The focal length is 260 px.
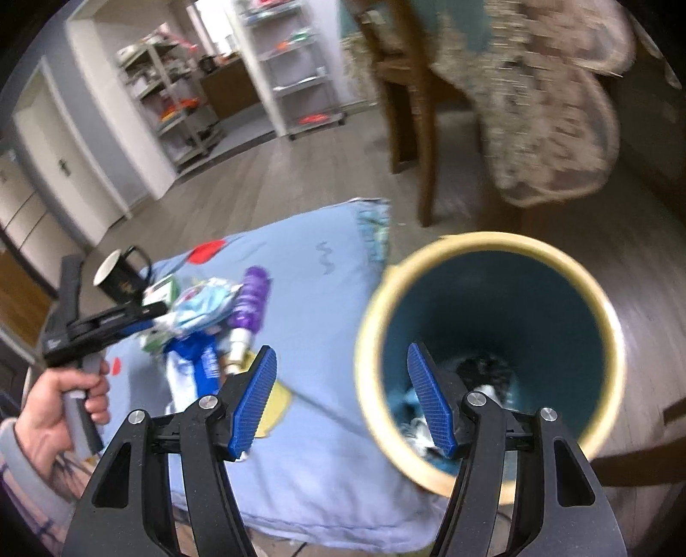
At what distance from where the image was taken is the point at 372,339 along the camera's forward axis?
222 millimetres

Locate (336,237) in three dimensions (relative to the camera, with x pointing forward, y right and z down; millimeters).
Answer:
(352, -10, -61)

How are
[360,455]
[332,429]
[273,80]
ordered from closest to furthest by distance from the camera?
[360,455]
[332,429]
[273,80]

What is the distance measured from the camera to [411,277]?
0.830ft

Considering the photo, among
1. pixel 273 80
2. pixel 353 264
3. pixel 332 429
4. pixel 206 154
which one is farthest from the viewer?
pixel 206 154

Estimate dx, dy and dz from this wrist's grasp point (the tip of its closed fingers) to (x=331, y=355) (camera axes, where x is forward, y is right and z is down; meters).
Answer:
(0.124, -0.013, 0.035)

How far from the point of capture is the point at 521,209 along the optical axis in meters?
0.259

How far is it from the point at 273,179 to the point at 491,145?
101.8 cm

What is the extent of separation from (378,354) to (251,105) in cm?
361.9

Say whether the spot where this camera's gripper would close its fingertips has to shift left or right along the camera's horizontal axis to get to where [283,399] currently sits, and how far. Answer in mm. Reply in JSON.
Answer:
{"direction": "left", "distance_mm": 61}

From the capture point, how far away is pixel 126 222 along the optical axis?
5.670 ft

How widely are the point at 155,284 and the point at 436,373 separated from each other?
1.560ft

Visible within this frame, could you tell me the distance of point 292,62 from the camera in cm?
111.6

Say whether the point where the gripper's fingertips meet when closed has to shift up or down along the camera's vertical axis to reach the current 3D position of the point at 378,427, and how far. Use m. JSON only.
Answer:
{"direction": "down", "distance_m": 0.071}

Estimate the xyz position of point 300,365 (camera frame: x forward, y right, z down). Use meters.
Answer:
(0.253, -0.044, 0.083)

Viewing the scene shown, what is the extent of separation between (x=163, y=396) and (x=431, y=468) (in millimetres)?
338

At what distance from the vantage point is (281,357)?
265 millimetres

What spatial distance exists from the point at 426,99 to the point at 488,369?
0.490 m

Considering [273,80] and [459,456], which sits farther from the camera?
[273,80]

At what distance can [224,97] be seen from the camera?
8.168 ft

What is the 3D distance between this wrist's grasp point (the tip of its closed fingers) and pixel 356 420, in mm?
111

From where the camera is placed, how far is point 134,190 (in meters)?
1.575

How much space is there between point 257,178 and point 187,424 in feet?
4.227

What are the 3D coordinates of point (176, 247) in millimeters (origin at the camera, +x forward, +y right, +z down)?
(1012, -759, -159)

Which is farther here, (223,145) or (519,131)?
(223,145)

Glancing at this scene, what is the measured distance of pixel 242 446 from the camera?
2.66 inches

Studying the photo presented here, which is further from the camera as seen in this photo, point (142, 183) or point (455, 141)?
point (142, 183)
